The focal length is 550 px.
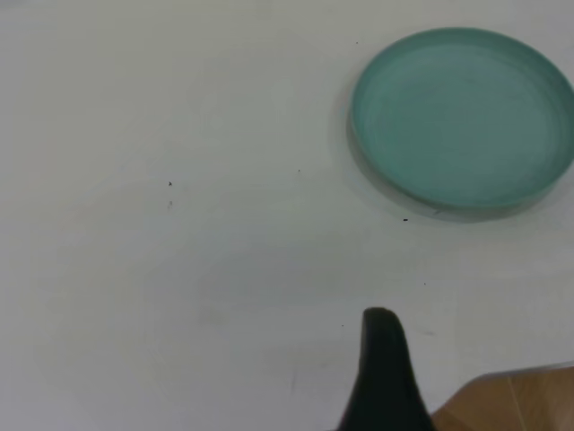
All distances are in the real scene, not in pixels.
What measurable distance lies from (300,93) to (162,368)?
0.28 metres

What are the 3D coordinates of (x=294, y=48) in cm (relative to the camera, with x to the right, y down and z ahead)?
(0.2, -17.7, 56.0)

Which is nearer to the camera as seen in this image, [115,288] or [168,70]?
[115,288]

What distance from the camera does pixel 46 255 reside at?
0.47 meters

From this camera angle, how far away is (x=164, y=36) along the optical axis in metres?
0.58

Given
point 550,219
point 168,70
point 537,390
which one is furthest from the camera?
point 168,70

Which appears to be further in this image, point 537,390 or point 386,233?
point 386,233

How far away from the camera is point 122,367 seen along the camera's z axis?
0.43m

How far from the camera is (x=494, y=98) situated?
20.30 inches

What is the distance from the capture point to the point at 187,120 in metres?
0.53

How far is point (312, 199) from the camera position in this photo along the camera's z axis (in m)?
0.48

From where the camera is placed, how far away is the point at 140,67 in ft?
1.83

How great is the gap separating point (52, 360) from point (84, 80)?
11.00 inches

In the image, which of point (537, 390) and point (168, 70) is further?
point (168, 70)

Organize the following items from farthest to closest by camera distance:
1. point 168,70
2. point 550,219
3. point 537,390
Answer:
point 168,70 → point 550,219 → point 537,390

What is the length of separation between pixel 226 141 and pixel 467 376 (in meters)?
0.29

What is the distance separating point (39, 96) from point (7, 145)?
2.41 inches

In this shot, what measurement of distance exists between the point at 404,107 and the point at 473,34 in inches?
4.38

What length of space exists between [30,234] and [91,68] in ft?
0.61

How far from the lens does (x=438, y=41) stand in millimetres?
540

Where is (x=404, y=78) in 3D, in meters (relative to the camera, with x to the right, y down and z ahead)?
(0.107, -0.138, 0.529)

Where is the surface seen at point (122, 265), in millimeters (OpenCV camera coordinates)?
(-143, 36, 463)

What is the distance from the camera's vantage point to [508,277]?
0.44 m
